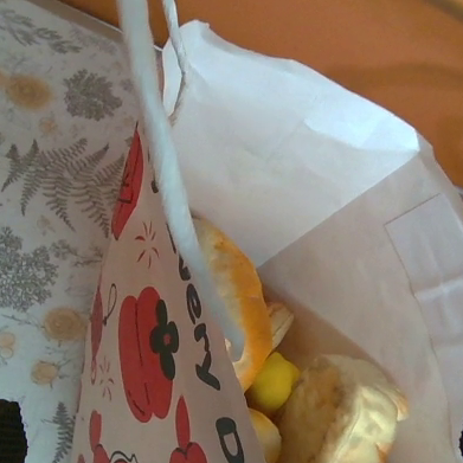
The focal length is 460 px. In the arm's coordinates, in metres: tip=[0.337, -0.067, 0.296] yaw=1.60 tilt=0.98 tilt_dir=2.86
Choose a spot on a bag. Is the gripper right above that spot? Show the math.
Bag: at (343, 209)
Spot straight below the gripper: (103, 460)
Offset right in the image ≈ 0.106 m
Offset up in the image ≈ 0.131 m
Image right, in the arm's axes = (cos(yaw), sin(yaw)) = (cos(1.60), sin(1.60)) = (-0.029, 1.000)
Image up, in the arm's axes = (-sin(yaw), cos(yaw)) = (-1.000, -0.029)
Move = offset right × image right + offset up × image up = 0.106 × (-0.029, 1.000) + 0.131 × (-1.000, -0.029) = (-0.134, 0.102) m
Target = tip + move = (0.337, -0.067) + (-0.134, 0.102) = (0.203, 0.035) m
Distance to move = √((-0.134)² + 0.102²) = 0.168 m
Lined up (within 0.02 m)? 0.168 ≥ 0.02, so no
